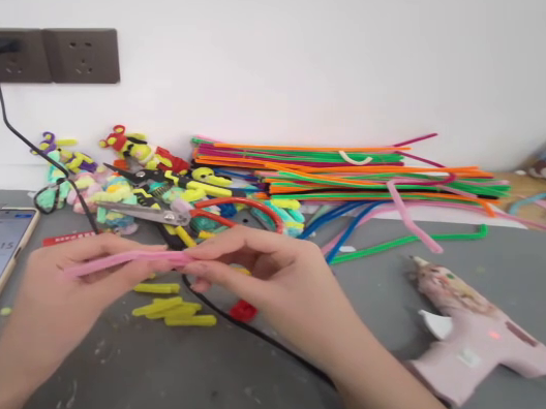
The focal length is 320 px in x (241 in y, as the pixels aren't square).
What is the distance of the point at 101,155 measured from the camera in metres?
0.431

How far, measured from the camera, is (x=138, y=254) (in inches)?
8.03

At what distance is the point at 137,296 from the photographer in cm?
30.4

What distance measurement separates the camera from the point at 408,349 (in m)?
0.344

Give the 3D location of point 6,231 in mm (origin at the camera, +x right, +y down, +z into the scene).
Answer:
(-288, 51, 303)

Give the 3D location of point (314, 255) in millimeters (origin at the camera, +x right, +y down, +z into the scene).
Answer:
(21, 41, 247)

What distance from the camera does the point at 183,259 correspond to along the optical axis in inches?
8.97

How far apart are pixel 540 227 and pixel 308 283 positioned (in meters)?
0.413

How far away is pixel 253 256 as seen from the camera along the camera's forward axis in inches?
10.66

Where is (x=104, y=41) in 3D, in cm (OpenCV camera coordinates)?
(-17.3, -23.5, 28.1)

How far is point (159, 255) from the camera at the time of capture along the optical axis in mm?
214

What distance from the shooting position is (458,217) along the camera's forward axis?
0.500 metres

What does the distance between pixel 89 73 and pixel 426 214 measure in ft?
1.529

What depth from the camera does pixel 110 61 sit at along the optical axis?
0.996ft
